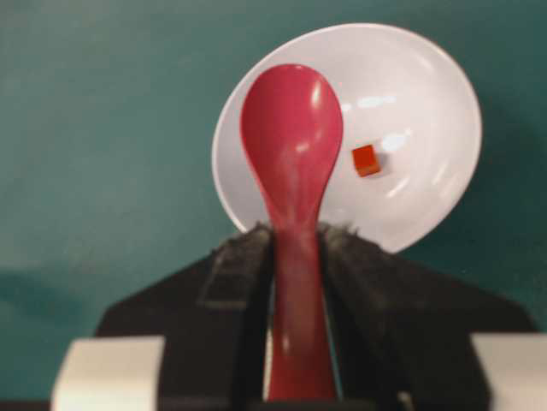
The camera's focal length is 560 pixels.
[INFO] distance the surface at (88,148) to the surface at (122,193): 57mm.
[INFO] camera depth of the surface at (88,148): 450mm.
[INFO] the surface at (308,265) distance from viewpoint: 154mm.
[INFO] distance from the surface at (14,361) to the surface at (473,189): 339mm.
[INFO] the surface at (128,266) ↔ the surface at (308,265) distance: 272mm.
